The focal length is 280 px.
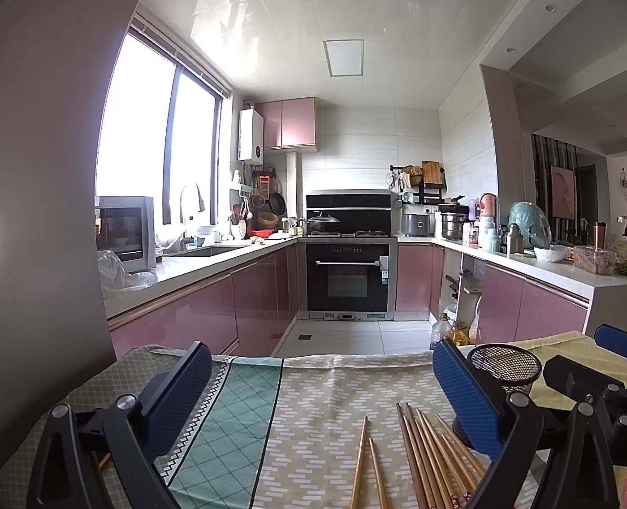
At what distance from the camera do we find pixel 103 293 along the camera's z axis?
0.463 meters

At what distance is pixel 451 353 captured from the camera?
8.9cm

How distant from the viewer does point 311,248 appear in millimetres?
2464

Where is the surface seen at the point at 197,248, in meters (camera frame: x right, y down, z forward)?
(-0.728, -0.039, 1.635)

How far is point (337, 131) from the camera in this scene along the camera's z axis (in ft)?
9.352

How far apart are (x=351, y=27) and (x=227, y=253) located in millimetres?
1677

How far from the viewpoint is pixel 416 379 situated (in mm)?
364

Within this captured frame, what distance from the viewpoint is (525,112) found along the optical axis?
7.131 ft

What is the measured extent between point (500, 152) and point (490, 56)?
766mm

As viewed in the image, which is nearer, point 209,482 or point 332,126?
point 209,482

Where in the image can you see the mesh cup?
(504,369)

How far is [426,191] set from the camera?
9.032 ft

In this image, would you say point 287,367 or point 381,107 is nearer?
point 287,367

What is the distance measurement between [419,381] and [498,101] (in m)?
2.141

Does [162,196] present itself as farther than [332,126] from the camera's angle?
No

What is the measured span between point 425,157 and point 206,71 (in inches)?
93.22

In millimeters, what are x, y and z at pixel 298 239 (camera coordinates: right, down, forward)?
(-136, -131, 2469)

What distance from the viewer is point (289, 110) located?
8.629 ft
